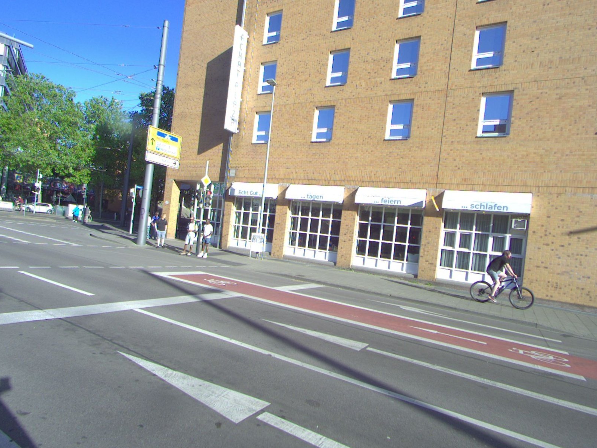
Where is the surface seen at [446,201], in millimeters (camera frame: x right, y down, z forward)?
(6153, -895, 15552)

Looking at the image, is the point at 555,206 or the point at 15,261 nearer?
the point at 15,261

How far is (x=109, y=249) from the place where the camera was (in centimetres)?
1592

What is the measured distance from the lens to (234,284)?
1042 centimetres

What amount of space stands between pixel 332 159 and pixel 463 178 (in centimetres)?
614

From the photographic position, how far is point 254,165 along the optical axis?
2103 cm

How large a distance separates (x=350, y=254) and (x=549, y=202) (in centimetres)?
811

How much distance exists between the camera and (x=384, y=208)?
17.4 metres

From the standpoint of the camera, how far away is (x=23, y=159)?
49543 millimetres

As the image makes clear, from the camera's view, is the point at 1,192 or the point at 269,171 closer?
the point at 269,171

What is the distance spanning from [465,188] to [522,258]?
11.2 feet

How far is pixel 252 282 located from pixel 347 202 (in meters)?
8.30

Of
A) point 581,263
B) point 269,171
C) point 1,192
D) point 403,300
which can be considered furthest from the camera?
point 1,192

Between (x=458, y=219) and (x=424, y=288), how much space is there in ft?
11.5

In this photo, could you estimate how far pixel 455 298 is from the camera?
41.9 ft

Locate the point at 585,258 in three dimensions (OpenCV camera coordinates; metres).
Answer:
(10.28, 1.18, 13.53)

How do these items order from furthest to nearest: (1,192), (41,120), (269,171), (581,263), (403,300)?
(1,192), (41,120), (269,171), (581,263), (403,300)

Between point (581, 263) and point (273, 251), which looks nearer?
point (581, 263)

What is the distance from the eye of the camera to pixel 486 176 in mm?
15277

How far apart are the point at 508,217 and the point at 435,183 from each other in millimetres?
3092

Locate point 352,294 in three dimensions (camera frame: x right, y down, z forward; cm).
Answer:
(169, 215, 1165)

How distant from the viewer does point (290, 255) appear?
19.7 metres

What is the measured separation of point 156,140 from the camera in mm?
19438
